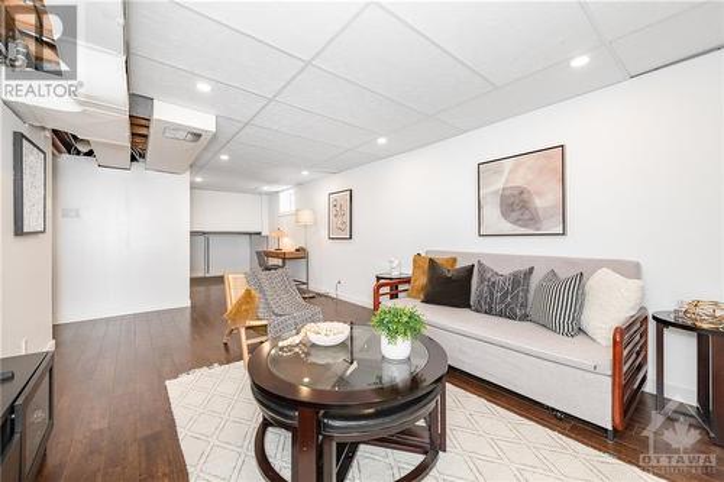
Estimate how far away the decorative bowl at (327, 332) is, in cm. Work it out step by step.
Opposite edges: (304, 333), (349, 333)
Physical size: about 28.9 cm
Size in pixels = 349 - 304 = 45 px
Focal length: about 300 px
Distance from the camera = focal length * physical size / size in pixels = 300 * 28.9 / 45 = 192.7 cm
